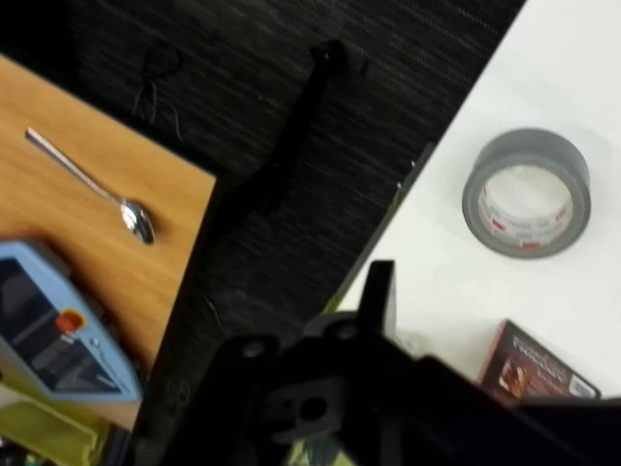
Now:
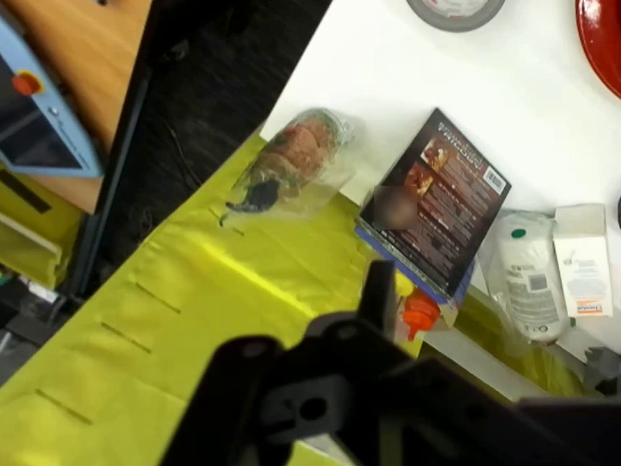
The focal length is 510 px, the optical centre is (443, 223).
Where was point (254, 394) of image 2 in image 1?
on the gripper
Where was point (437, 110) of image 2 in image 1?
[509, 322]
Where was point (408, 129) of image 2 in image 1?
[478, 341]
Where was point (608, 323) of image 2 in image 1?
out of view
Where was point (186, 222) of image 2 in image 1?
out of view
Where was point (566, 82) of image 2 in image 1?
out of view
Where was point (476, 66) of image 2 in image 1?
[549, 277]
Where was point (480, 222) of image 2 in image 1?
hidden
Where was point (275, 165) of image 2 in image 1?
hidden
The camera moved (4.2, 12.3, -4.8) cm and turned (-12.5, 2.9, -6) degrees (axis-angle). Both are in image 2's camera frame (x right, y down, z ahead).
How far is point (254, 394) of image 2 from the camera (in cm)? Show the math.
Same point in image 1: it moves with the camera, so can't triangulate
Depth by eye ≈ 9.2 cm
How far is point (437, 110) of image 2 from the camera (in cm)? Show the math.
Same point in image 1: (509, 322)
Lens distortion: small
Without the rotation = (509, 322) rotated by (12.5, -2.9, 6) degrees = (477, 214)
Parallax in y = 214 - 110 = 104 px
Pixels from centre = 214 - 223 = -9 px
Depth = (focal length · move down - pixels from centre · move ahead) / parallax = (510 · 12.3 - (-9) · (-4.8)) / 104 = (6273 - 43.2) / 104 = 6229.8 / 104 = 59.9 cm
